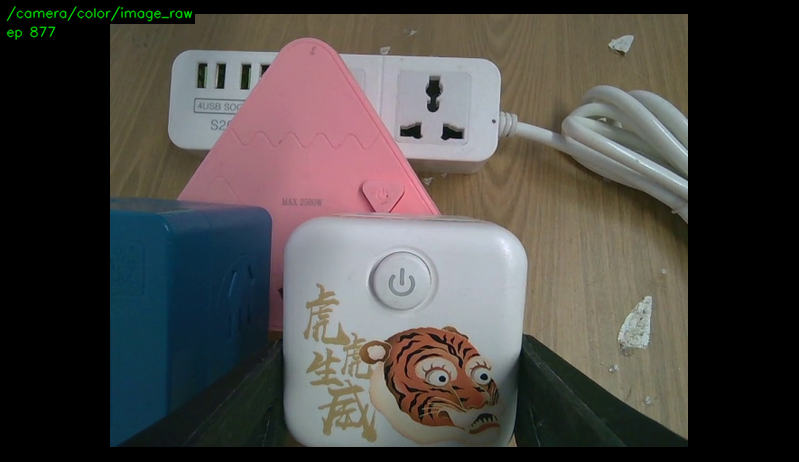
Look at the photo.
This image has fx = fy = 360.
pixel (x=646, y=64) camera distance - 21.6cm
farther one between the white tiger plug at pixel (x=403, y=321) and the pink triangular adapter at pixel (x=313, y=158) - the pink triangular adapter
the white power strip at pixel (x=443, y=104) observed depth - 16.3cm
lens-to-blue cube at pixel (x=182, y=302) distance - 8.4cm
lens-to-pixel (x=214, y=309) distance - 9.8cm
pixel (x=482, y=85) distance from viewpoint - 16.3cm
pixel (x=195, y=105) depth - 16.8cm
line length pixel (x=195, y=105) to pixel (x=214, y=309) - 11.8cm
